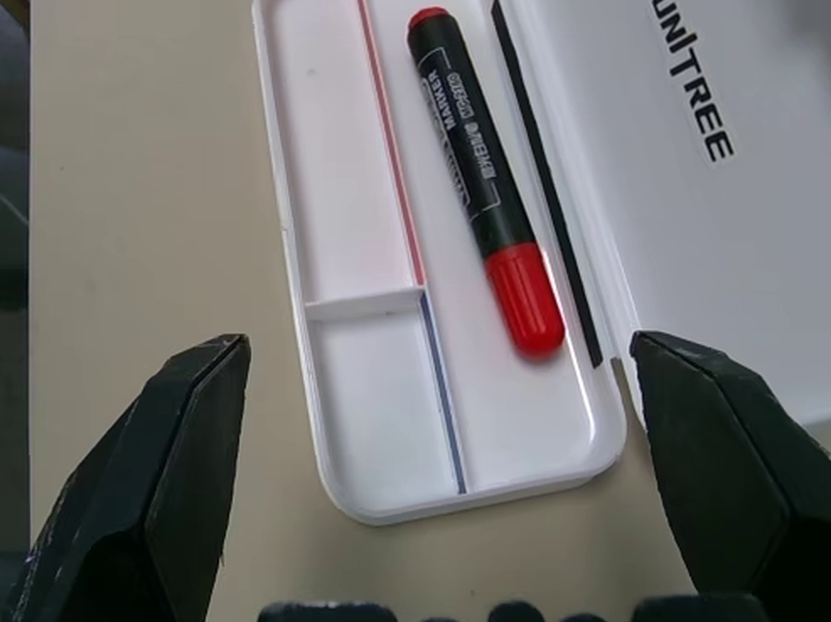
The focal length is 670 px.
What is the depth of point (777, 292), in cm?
15.3
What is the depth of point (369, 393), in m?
0.192
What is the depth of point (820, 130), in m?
0.144
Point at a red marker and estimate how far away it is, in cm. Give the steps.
Location: (477, 164)
Opposite edges: (457, 192), (511, 173)
Span in the image = √((511 - 457)² + (192 - 173)²) = 57 px
True span ≈ 1.8 cm
Depth = focal length × true span / span in the image = 670 × 1.8 / 57 = 21.2 cm
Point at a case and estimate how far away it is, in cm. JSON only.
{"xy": [713, 118], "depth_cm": 16.8}
